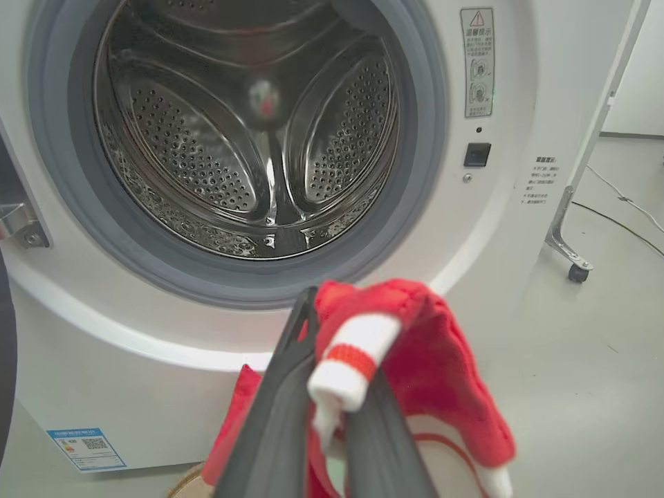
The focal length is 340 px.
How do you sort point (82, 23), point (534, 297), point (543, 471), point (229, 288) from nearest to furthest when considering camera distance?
point (82, 23) < point (229, 288) < point (543, 471) < point (534, 297)

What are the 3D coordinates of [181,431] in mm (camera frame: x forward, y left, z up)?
(418, 185, -225)

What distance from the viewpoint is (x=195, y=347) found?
14.55 inches

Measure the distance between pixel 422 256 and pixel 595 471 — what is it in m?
0.477

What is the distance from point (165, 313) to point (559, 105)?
1.312 feet

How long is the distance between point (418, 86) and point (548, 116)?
0.109 meters

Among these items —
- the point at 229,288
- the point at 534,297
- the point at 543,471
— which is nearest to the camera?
the point at 229,288

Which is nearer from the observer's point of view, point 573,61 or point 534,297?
point 573,61

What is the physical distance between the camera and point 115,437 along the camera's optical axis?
0.411m

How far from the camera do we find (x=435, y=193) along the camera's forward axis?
0.311 m

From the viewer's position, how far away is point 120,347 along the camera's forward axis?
334 millimetres

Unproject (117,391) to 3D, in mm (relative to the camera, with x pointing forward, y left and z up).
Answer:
(367, 233, -155)

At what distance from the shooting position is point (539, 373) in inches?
26.17

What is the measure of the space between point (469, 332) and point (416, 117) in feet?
0.829

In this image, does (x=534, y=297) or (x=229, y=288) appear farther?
(x=534, y=297)

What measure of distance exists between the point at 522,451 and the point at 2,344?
66.0 cm

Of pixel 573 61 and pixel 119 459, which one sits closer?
pixel 573 61

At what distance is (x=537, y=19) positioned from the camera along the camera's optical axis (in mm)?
228

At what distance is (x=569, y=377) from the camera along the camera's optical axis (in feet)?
2.164

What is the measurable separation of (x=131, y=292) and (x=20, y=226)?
10.5 cm

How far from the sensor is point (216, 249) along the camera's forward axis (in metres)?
0.370

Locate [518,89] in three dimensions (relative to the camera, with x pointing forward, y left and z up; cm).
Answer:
(26.1, -14.6, 12.5)

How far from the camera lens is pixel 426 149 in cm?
28.3
